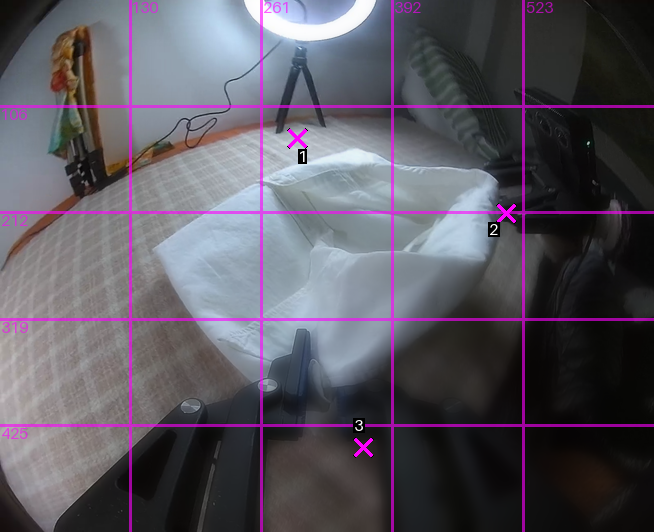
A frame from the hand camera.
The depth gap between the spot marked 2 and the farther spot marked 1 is 24.0 centimetres.
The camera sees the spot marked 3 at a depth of 12.8 centimetres.
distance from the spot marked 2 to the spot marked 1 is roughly 38.3 centimetres
